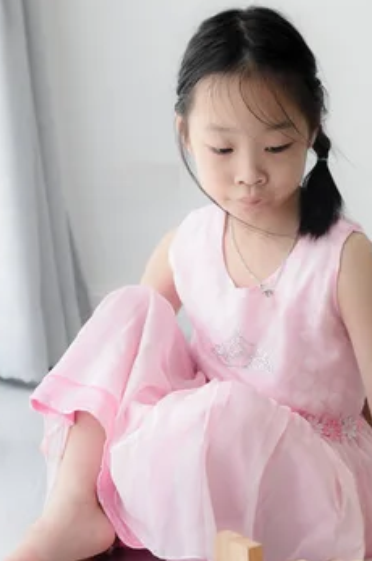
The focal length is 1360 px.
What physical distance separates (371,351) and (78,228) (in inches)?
72.7

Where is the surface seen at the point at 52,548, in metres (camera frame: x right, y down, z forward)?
(-0.15, 0.31, 1.55)

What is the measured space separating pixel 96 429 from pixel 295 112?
448 mm

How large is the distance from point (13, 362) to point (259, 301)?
3.67 feet

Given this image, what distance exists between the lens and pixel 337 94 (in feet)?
10.6

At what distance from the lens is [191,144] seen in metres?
1.62

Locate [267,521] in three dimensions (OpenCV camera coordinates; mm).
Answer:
(94, 278, 1560)

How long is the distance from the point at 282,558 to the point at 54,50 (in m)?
1.97

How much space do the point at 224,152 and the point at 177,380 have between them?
1.01ft

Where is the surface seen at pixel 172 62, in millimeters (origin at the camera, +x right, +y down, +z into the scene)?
(-33, -521, 3245)

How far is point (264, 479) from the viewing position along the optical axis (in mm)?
1545

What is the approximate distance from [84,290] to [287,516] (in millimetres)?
1565

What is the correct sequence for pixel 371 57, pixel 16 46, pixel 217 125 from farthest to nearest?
pixel 371 57 → pixel 16 46 → pixel 217 125

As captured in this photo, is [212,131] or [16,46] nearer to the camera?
[212,131]

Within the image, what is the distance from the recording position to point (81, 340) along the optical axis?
170cm

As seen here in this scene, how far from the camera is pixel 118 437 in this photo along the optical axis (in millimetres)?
1614

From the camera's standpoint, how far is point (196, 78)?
1.59 meters

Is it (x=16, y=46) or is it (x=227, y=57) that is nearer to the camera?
(x=227, y=57)

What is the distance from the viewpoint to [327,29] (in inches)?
126

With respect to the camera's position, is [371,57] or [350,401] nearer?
[350,401]

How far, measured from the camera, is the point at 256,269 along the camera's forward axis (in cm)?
169

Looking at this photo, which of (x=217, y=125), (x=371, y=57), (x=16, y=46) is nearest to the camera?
(x=217, y=125)

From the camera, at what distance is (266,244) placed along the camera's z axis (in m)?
1.69
